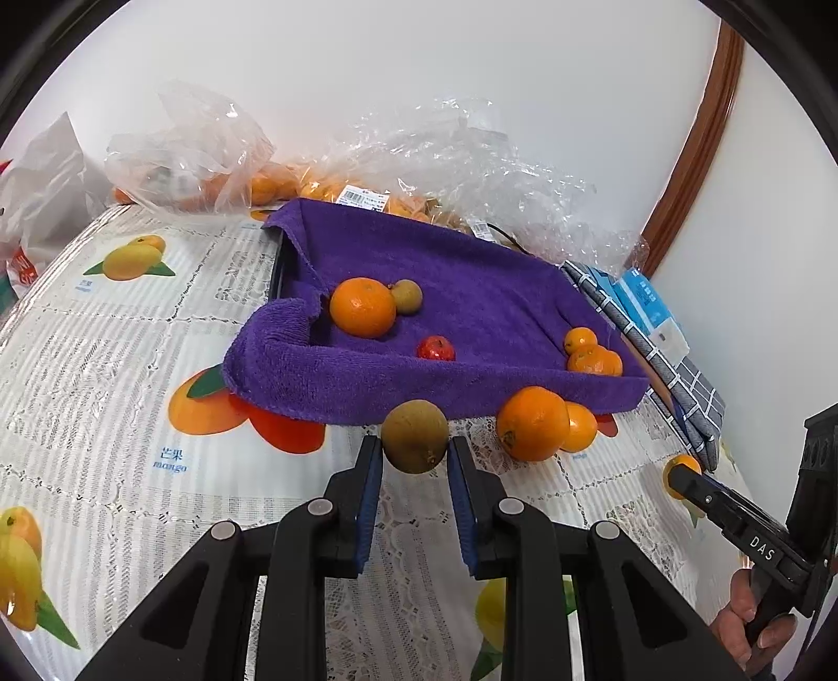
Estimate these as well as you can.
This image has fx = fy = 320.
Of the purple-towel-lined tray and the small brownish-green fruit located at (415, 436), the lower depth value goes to the small brownish-green fruit.
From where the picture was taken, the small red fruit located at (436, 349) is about 190 millimetres away.
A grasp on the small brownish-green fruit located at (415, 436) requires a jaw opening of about 25 millimetres.
